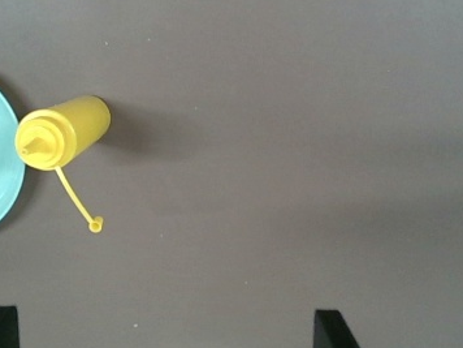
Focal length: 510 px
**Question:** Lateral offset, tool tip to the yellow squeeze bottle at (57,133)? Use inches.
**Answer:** 4 inches left.

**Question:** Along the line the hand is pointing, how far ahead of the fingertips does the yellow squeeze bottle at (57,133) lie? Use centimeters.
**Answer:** 21 centimeters.

